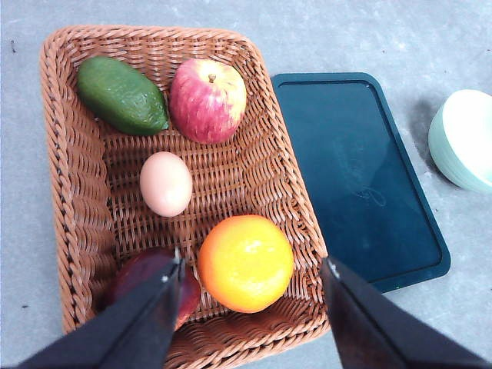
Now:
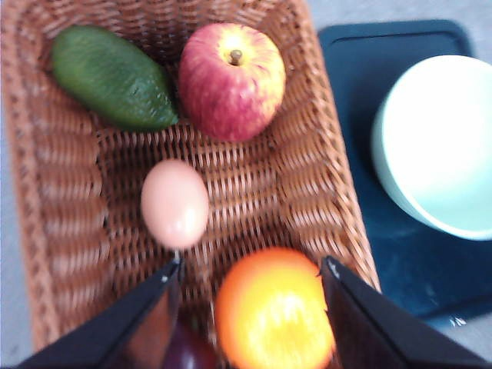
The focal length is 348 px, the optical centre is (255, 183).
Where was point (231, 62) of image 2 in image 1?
[208, 81]
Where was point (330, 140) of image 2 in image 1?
[281, 137]
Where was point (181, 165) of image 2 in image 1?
[171, 155]
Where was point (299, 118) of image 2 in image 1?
[258, 126]
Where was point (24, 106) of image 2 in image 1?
[58, 105]
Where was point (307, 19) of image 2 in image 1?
[260, 60]
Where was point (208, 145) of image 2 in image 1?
[190, 150]
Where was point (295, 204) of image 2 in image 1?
[258, 191]
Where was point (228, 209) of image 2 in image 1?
[206, 196]
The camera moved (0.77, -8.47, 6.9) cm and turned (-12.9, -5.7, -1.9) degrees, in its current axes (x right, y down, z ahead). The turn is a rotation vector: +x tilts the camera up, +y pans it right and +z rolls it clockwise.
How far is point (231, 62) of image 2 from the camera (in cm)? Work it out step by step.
In image 1: (208, 81)
Lens distortion: small
Corrected for the turn = (208, 81) rotated by (12.9, 5.7, 1.9) degrees = (245, -12)
Parallax in y = -12 - 62 = -74 px
Pixels from centre = -12 - 183 = -195 px
Depth = (focal length * move down - pixels from centre * move ahead) / parallax = (348 * (-8.47) - (-195) * 6.9) / (-74) = (-2947.56 - (-1345.5)) / (-74) = -1602.06 / (-74) = 21.6 cm
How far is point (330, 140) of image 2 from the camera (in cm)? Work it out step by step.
In image 1: (281, 137)
Lens distortion: small
Corrected for the turn = (281, 137) rotated by (12.9, 5.7, 1.9) degrees = (322, 54)
Parallax in y = 54 - 140 = -86 px
Pixels from centre = 54 - 183 = -129 px
Depth = (focal length * move down - pixels from centre * move ahead) / parallax = (348 * (-8.47) - (-129) * 6.9) / (-86) = (-2947.56 - (-890.1)) / (-86) = -2057.46 / (-86) = 23.9 cm
